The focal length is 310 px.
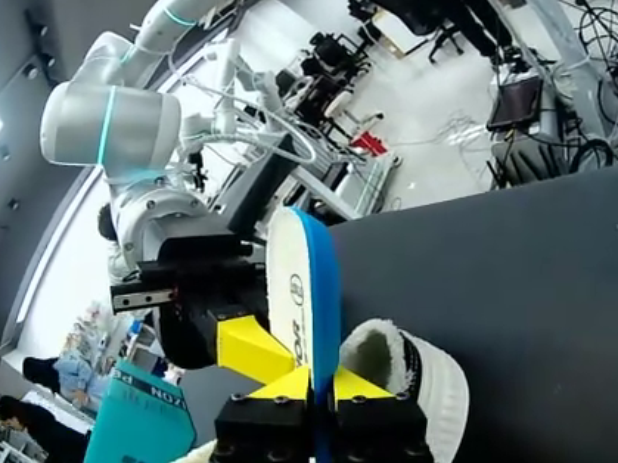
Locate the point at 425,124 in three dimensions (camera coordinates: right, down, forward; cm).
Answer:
(84.9, -80.6, 210.4)

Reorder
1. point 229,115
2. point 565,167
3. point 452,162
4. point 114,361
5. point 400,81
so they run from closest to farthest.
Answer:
point 565,167, point 229,115, point 452,162, point 400,81, point 114,361

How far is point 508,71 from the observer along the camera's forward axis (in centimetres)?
90.3

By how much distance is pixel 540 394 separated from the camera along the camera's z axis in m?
0.096

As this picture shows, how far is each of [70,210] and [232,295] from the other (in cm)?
470.4

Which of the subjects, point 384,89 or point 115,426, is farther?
point 384,89

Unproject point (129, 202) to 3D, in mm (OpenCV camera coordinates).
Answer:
(-184, -32, 280)

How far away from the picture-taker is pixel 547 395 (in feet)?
0.302

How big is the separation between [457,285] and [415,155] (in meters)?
1.960

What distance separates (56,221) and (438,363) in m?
4.872

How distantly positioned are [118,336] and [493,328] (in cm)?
486.2

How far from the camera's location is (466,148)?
1.535 metres

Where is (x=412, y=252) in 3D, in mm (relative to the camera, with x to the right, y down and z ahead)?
(80, 16, 232)

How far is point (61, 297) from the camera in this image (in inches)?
134.42

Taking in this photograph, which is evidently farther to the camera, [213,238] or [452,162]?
[452,162]

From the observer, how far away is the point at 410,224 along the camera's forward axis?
25.5 cm

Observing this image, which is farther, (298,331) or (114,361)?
(114,361)

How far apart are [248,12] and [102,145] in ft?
20.332

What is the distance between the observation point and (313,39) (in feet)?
16.330

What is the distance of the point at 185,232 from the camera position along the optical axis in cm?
21.5

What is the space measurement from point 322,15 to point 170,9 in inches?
243.96

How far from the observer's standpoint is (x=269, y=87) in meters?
1.658

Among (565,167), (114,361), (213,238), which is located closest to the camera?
(213,238)
